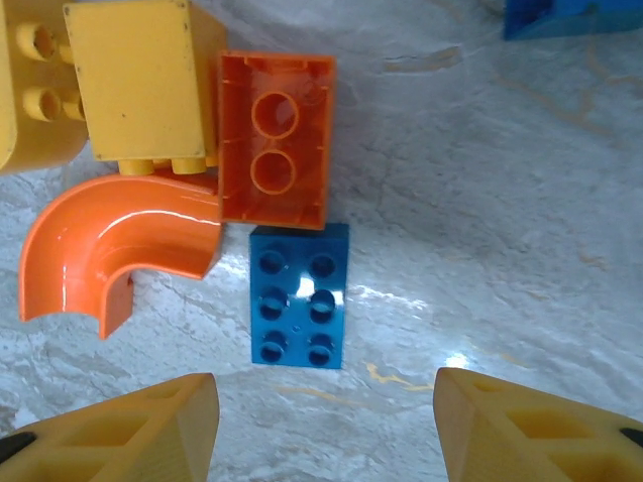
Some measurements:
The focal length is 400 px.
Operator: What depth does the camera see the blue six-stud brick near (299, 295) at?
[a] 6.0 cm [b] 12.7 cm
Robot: b
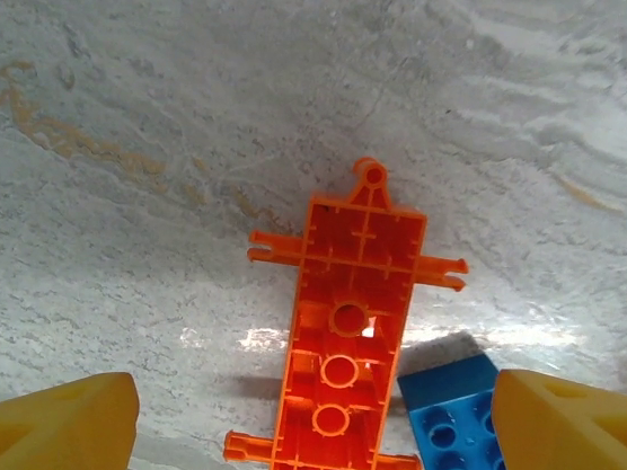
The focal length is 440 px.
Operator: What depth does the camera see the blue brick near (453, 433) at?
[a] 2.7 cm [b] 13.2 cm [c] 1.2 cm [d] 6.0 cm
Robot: b
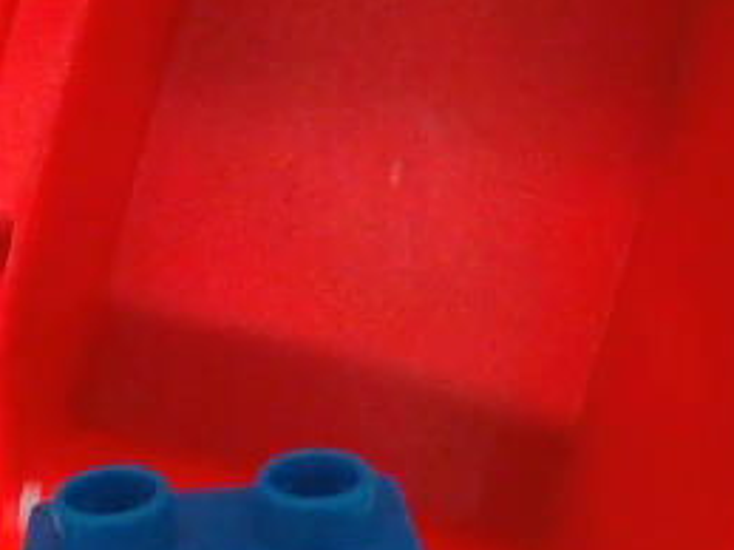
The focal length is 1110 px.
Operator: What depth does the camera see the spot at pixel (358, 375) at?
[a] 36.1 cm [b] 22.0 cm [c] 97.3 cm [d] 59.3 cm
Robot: b
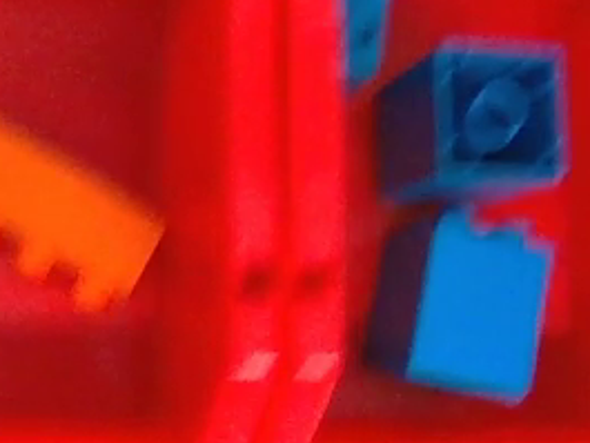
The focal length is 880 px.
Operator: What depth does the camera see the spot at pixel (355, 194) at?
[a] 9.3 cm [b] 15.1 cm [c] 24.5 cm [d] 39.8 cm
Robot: c
